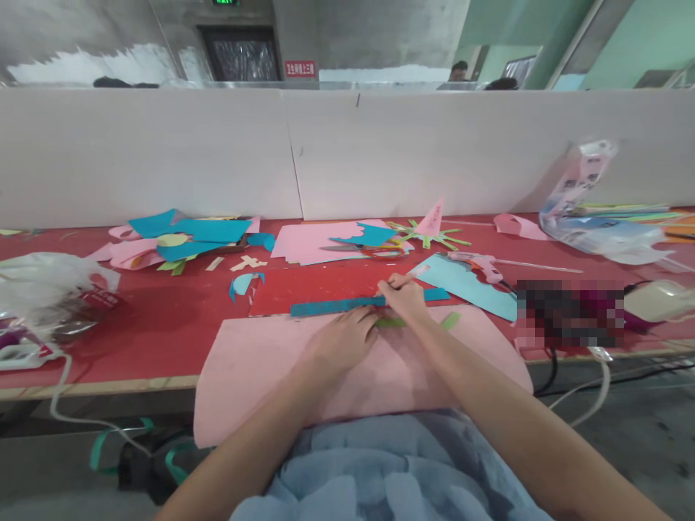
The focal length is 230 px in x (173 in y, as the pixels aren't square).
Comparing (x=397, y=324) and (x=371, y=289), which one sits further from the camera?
(x=371, y=289)

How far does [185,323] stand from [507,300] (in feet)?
1.922

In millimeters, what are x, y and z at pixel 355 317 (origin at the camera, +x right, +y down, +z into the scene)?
(12, 115, 352)

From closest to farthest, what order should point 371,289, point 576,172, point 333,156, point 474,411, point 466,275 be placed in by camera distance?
point 474,411
point 371,289
point 466,275
point 333,156
point 576,172

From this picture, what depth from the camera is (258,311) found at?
407 millimetres

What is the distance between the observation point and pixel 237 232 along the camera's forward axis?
0.620m

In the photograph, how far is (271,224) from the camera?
0.695 meters

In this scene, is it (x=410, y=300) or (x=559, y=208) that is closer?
(x=410, y=300)

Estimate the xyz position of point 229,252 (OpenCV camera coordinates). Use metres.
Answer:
(-0.300, -0.027, 0.568)

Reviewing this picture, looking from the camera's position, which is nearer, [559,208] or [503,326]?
[503,326]

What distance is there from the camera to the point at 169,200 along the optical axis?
0.678 m

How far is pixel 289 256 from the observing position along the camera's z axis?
0.557 meters

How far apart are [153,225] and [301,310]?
56.8cm

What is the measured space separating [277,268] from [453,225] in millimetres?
556

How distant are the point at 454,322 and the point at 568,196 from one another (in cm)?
64.7

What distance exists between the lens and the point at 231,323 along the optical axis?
15.07 inches

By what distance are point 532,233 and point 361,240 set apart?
1.616 feet

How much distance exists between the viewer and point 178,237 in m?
0.582

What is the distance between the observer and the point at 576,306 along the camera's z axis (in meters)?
0.402

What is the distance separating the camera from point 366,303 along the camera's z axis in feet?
1.374

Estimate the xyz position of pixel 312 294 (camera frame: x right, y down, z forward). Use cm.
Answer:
(-6.8, 8.7, 43.9)

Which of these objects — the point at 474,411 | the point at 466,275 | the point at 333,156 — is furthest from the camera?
the point at 333,156

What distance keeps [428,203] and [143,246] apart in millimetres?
803
